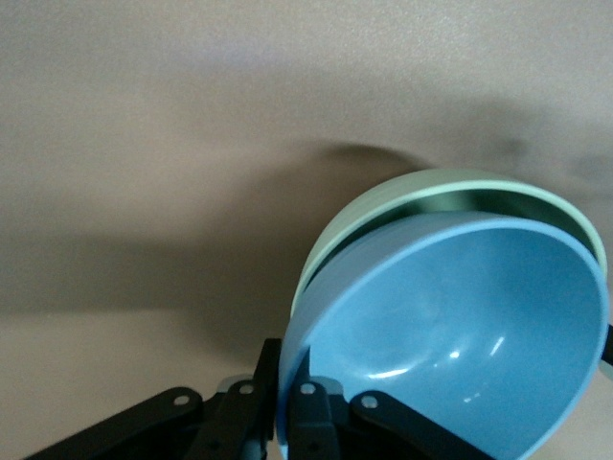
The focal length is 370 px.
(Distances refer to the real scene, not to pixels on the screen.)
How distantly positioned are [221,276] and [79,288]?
0.067 m

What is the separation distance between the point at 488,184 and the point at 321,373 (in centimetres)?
11.0

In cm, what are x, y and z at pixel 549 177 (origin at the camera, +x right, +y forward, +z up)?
(13.7, 21.0, 3.2)

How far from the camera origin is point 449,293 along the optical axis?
179mm

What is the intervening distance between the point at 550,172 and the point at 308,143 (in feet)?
0.467

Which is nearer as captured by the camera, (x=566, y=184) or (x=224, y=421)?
(x=224, y=421)

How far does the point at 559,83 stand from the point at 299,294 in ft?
0.544

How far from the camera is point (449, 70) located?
167mm

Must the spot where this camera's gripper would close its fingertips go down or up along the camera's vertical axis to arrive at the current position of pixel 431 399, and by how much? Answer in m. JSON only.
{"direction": "down", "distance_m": 0.020}

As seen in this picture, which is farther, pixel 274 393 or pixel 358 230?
pixel 358 230

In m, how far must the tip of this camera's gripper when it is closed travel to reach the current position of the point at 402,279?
0.068

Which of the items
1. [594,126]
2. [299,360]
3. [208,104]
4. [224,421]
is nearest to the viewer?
[224,421]

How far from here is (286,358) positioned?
0.405 ft

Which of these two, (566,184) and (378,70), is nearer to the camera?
(378,70)

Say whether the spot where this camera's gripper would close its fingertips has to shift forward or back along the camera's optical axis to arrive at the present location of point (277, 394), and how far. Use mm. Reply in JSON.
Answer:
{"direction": "back", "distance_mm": 32}

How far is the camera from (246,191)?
172mm

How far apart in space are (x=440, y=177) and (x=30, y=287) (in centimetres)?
19.0

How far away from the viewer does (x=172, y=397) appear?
0.362ft

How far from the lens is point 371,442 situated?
10.5 cm

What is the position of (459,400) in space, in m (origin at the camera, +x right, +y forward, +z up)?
(0.073, 0.180, -0.081)

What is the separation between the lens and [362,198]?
0.529 ft

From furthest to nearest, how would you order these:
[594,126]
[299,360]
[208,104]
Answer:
1. [594,126]
2. [208,104]
3. [299,360]

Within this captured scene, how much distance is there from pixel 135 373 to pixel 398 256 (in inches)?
6.88

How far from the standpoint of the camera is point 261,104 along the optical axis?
0.511ft

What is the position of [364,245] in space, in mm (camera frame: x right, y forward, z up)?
(19, 129, -4)

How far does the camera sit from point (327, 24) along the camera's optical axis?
0.147m

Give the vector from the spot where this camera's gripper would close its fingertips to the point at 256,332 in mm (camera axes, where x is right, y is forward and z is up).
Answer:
(-20, 50, 6)
